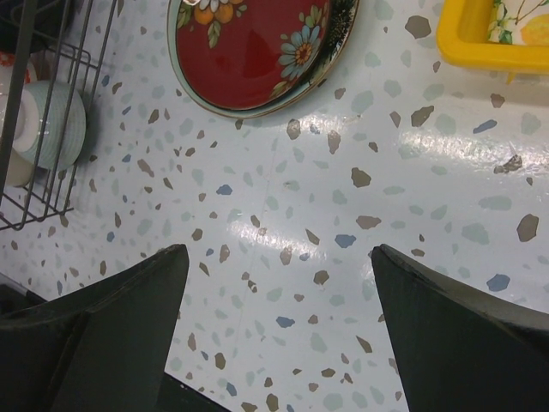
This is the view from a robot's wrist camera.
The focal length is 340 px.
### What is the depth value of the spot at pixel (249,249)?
about 0.344 m

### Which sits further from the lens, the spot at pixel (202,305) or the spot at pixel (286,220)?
the spot at pixel (202,305)

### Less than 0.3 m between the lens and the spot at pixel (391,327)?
yes

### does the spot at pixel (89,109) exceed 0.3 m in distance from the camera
yes

